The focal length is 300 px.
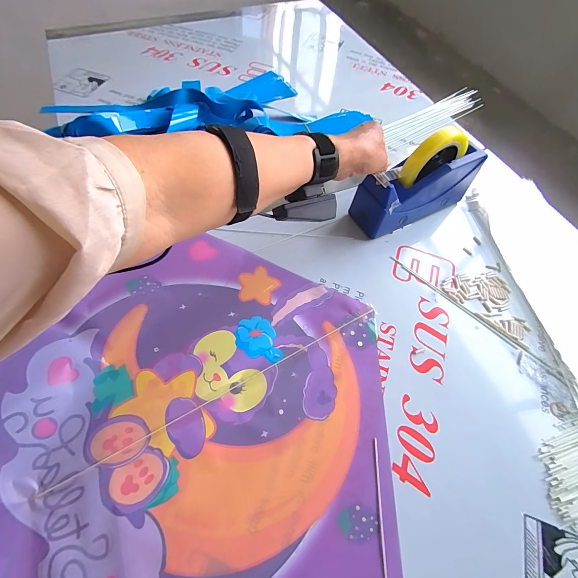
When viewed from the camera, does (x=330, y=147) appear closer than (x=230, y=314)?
Yes

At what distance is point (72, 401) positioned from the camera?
34.5 cm

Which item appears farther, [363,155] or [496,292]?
[496,292]

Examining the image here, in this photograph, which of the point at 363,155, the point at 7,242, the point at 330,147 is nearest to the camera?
the point at 7,242

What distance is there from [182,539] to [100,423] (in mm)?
151

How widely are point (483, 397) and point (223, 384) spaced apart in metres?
0.33

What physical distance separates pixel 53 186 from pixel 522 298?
0.56 m

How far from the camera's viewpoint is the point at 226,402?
0.36 metres

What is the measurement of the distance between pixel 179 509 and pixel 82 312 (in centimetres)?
25.6

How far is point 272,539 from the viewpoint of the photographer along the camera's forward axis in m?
0.30

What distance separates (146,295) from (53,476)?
0.21m

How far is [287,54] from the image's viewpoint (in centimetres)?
235.2

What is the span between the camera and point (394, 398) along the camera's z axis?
37.2cm

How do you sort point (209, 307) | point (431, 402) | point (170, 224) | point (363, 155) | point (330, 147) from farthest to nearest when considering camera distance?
1. point (209, 307)
2. point (431, 402)
3. point (363, 155)
4. point (330, 147)
5. point (170, 224)

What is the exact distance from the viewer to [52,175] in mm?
135

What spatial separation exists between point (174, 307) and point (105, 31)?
887mm

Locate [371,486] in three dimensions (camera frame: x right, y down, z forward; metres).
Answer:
(0.089, 0.213, 0.326)

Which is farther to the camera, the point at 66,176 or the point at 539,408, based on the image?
the point at 539,408

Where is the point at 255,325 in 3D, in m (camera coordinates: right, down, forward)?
(-0.045, 0.050, 0.410)

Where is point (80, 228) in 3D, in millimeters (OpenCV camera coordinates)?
(-95, -27, 138)

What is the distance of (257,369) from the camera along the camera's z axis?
378 millimetres

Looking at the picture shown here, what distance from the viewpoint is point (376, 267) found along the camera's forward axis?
18.46 inches

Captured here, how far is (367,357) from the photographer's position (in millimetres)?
397
